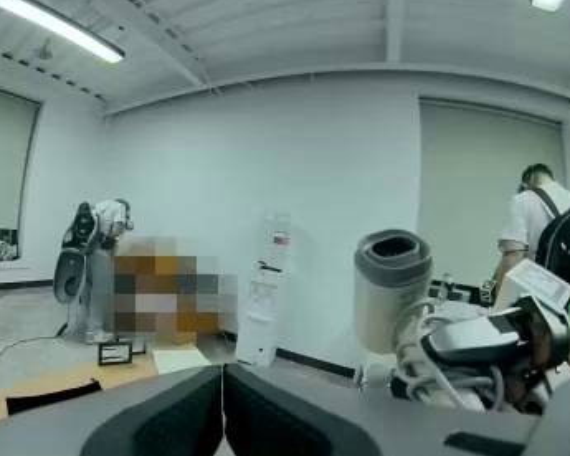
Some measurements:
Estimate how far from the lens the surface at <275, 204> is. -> 7.4 ft
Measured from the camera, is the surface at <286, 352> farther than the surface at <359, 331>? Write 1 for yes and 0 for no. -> 1
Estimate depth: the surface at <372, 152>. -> 6.9 ft
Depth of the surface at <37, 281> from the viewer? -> 7.0 ft
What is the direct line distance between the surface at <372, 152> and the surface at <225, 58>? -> 5.6 ft
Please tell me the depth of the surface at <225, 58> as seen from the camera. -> 7.4 ft
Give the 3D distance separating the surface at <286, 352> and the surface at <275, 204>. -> 4.4 ft
